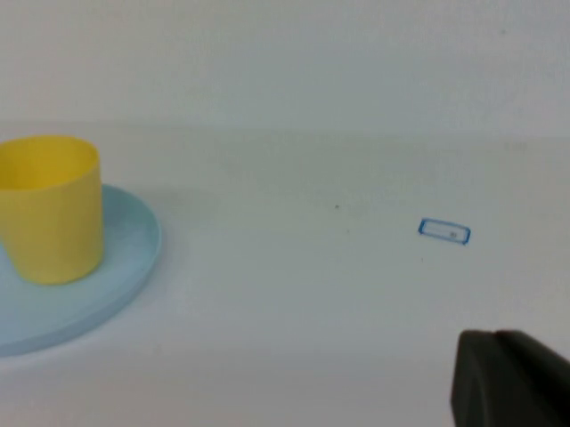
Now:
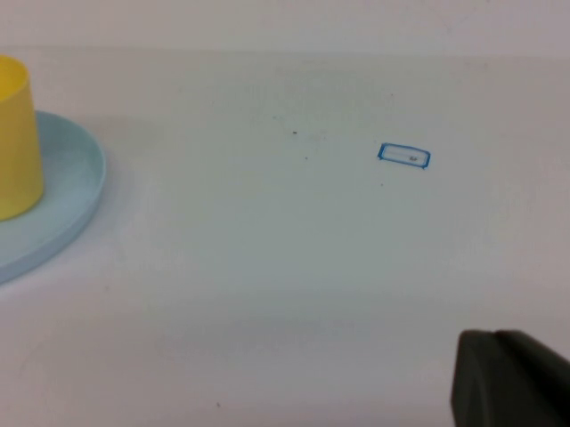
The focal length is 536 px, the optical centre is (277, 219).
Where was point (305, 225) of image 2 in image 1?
[347, 297]
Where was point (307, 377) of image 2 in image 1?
out of view
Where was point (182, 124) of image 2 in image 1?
[231, 197]
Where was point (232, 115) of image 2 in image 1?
[278, 189]
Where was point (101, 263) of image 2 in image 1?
[153, 329]
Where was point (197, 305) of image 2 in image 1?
[241, 373]
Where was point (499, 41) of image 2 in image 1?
[537, 122]
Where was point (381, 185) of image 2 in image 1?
[422, 260]
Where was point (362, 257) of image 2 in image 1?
[403, 331]
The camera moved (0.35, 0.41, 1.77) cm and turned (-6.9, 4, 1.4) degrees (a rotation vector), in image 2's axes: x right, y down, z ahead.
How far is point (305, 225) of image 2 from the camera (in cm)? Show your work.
In image 1: (347, 297)
Lens distortion: small
Without the rotation = (347, 297) rotated by (6.9, -4, -1.4) degrees = (310, 230)
Shift in x = 310 - 305 = 5 px, too small to triangulate
Depth: about 33.9 cm
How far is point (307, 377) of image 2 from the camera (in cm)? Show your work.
In image 1: out of view, so can't triangulate
Depth: about 25.8 cm
